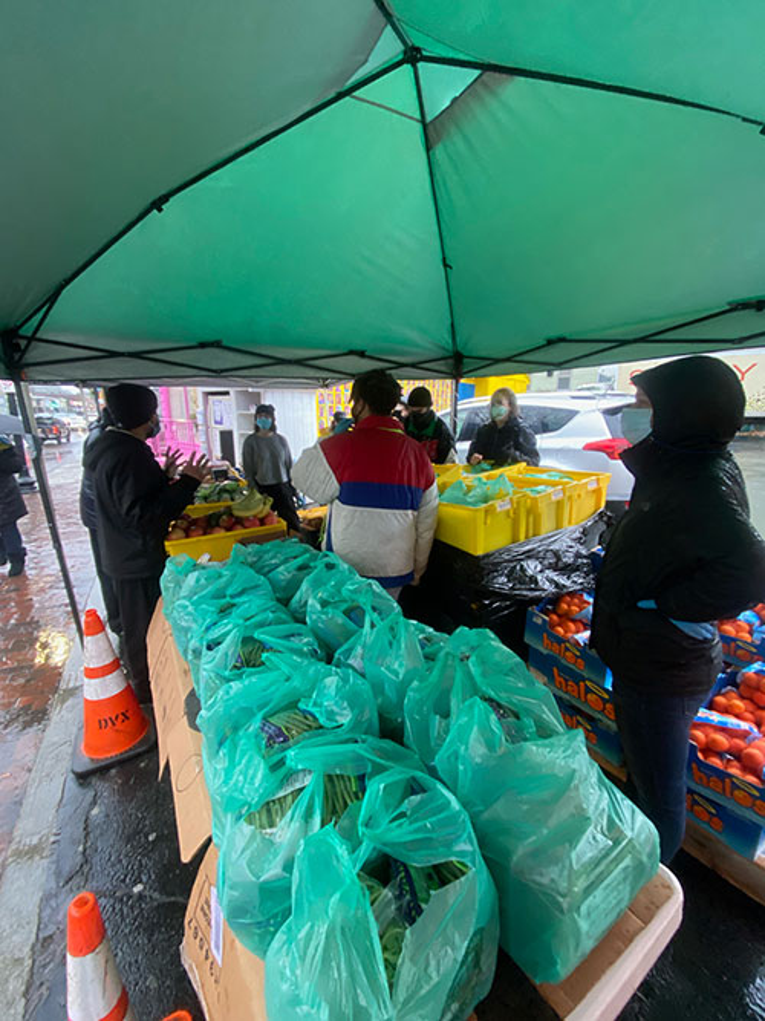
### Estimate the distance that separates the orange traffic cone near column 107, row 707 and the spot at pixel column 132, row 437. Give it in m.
approximately 1.20m

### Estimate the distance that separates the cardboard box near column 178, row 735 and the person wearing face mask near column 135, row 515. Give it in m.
approximately 1.06m

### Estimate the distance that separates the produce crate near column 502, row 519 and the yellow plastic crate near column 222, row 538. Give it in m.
approximately 1.35m

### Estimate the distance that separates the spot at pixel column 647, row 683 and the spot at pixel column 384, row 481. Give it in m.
approximately 1.13m

